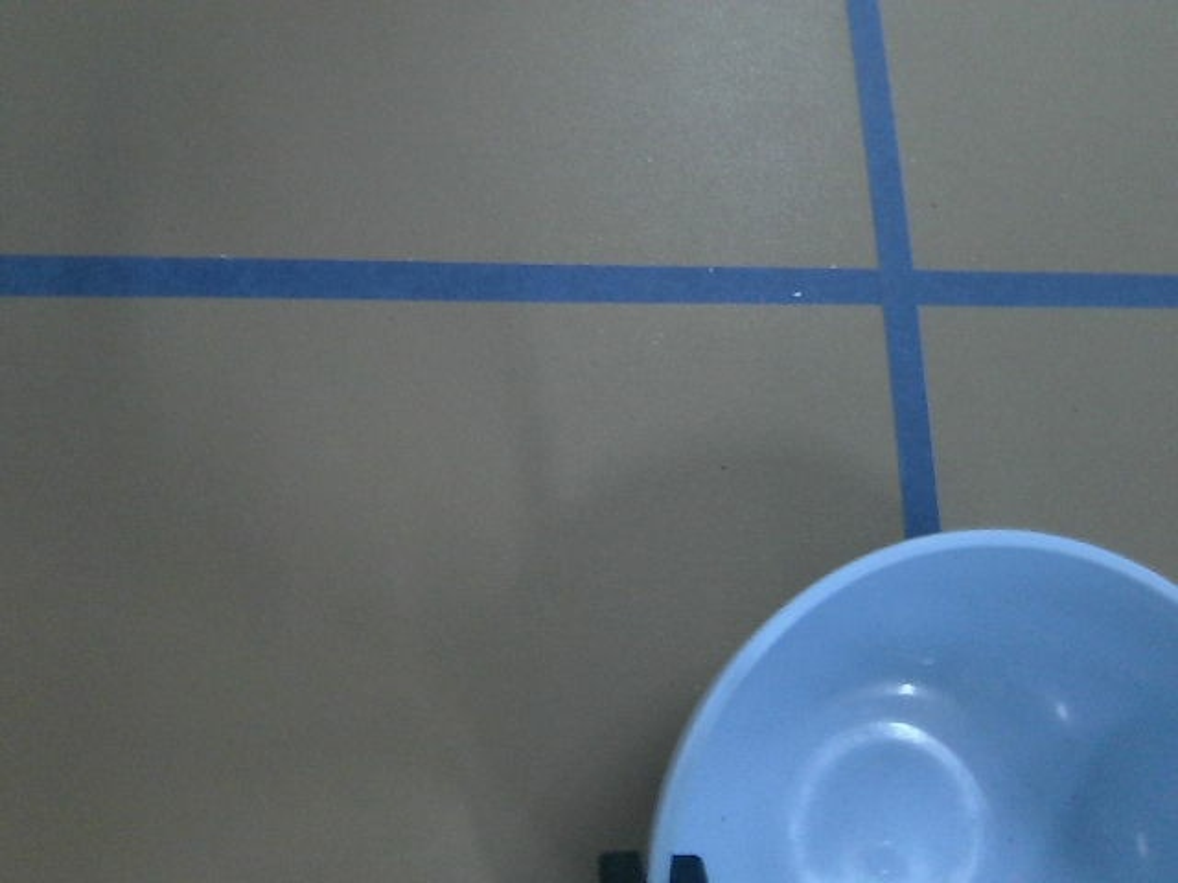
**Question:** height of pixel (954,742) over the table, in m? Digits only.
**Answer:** 0.016

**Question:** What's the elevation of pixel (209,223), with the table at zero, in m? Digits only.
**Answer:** 0.000

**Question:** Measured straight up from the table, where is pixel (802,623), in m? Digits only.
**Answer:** 0.034

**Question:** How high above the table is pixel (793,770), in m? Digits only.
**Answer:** 0.016

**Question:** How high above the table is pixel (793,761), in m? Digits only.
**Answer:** 0.016

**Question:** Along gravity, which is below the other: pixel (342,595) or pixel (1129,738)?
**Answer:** pixel (342,595)

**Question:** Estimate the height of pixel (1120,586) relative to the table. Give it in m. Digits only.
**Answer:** 0.053

